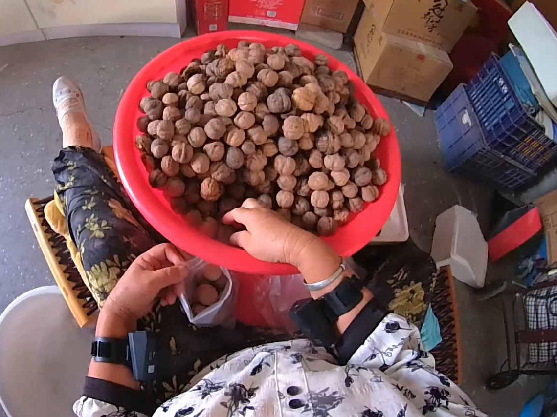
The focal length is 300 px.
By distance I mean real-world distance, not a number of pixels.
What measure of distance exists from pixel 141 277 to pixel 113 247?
3.56 inches

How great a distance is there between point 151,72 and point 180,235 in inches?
13.17

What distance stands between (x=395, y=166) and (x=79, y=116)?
0.731m

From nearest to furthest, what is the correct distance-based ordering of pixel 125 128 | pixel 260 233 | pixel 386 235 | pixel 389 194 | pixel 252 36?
pixel 260 233 → pixel 125 128 → pixel 389 194 → pixel 252 36 → pixel 386 235

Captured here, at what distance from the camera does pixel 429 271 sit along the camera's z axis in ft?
1.980

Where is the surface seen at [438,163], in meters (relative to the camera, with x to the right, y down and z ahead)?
(0.743, -0.205, 1.235)

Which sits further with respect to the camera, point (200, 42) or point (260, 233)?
point (200, 42)

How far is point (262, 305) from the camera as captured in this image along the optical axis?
550 mm

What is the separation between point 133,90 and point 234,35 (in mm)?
270

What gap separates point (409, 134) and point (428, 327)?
93.2cm

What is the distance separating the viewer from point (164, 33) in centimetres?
115.3

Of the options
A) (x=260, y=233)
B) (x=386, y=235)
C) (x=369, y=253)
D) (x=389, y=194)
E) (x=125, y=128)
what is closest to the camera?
(x=260, y=233)

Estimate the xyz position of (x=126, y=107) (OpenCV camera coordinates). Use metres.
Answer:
(-0.258, -0.181, 0.457)

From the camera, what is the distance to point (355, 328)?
359 millimetres

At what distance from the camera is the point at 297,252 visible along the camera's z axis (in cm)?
37.7

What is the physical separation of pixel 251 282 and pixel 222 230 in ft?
0.389

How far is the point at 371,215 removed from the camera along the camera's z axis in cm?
50.9

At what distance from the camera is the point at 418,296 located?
56.7 centimetres

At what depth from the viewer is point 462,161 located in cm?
113.7

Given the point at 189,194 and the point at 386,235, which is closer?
the point at 189,194

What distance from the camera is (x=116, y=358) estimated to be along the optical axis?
0.314 m

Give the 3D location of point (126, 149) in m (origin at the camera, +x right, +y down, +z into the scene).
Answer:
(-0.240, -0.098, 0.434)
